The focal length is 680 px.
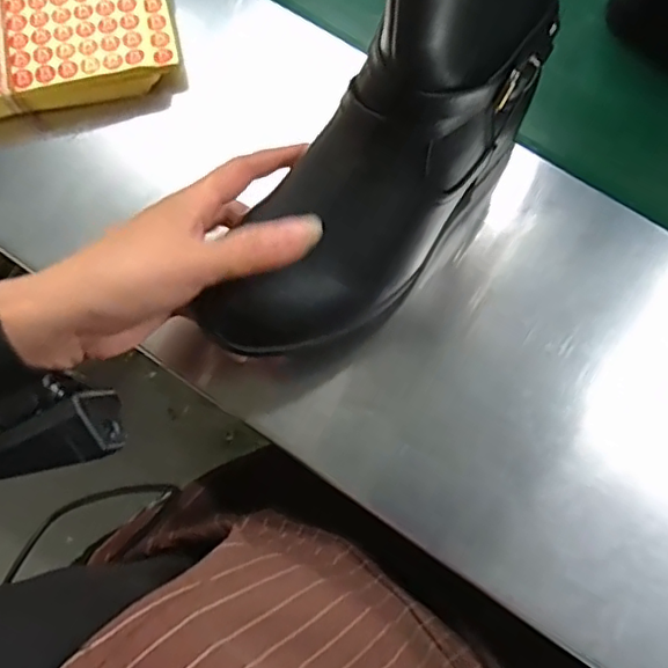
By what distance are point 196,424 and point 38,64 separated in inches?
32.77

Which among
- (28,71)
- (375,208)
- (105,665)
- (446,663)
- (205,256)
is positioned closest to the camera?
(105,665)

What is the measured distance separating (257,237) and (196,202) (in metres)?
0.050

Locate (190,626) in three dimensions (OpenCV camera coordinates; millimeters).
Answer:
(-46, 94, 226)

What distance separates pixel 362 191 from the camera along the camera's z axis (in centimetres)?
33.7

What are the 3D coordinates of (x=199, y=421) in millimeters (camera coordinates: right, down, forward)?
(-229, 151, 1201)

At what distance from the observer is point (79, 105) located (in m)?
0.447

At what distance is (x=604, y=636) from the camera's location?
0.358 m

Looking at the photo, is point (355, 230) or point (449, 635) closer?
point (355, 230)

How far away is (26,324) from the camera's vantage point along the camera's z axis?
30.3 centimetres

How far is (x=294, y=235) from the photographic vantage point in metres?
0.315

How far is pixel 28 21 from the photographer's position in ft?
1.449

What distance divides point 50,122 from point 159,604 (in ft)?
1.183

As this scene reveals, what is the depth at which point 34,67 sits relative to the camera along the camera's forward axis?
17.12 inches

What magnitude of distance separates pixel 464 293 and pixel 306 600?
17.11 inches

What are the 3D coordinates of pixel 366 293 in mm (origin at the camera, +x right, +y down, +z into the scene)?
(19, -23, 369)

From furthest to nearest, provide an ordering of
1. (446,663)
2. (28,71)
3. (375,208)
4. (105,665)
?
1. (28,71)
2. (446,663)
3. (375,208)
4. (105,665)

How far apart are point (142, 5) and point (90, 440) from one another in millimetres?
295

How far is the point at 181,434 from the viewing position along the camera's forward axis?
1.194 m

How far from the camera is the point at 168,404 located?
1.191 meters

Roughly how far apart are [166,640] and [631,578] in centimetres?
26.0

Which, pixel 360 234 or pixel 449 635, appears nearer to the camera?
pixel 360 234

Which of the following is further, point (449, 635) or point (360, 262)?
point (449, 635)
